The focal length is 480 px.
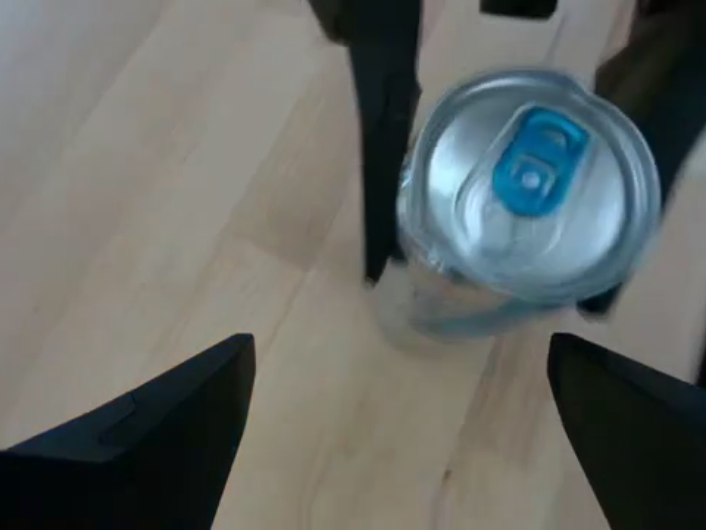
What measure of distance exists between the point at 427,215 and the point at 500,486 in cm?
16.0

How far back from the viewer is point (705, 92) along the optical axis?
10.3cm

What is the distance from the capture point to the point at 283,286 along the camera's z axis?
227 mm

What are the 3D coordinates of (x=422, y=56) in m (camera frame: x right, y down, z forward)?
(0.039, -0.118, 0.270)

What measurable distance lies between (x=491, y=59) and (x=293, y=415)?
0.22 meters

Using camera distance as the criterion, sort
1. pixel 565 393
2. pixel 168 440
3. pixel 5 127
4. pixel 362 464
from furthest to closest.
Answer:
1. pixel 5 127
2. pixel 362 464
3. pixel 565 393
4. pixel 168 440

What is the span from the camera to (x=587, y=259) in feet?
0.31

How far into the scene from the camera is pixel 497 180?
0.322 ft

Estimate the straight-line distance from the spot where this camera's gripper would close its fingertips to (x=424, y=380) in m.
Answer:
0.12

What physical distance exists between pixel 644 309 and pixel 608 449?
17.8cm

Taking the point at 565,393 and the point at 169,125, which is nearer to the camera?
the point at 565,393

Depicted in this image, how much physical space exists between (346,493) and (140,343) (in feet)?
0.37

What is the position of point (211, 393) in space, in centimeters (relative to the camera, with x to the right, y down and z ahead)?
(-2.4, 2.2, 8.2)

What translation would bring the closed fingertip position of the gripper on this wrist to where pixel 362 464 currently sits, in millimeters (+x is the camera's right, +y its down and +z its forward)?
(-6, 66, 96)

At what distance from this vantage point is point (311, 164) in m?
0.25

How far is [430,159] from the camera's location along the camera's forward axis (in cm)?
10.0

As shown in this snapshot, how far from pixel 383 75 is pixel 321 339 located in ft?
0.45

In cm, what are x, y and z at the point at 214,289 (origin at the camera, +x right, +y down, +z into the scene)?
(-6.6, 1.2, 22.5)

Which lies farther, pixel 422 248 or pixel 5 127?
pixel 5 127

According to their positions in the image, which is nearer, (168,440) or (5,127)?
(168,440)

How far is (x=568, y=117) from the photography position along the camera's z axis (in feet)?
0.34

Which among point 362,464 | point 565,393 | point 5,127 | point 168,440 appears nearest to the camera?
point 168,440

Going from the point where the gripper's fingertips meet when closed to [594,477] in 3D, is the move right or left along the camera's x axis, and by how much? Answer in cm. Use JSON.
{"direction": "right", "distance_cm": 3.5}

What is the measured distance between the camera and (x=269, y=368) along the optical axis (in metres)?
0.21

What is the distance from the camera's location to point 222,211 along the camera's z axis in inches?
9.32

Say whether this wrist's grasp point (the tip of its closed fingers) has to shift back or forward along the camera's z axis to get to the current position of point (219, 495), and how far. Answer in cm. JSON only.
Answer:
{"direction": "back", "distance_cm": 2.2}

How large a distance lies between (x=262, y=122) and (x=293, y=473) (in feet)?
0.57
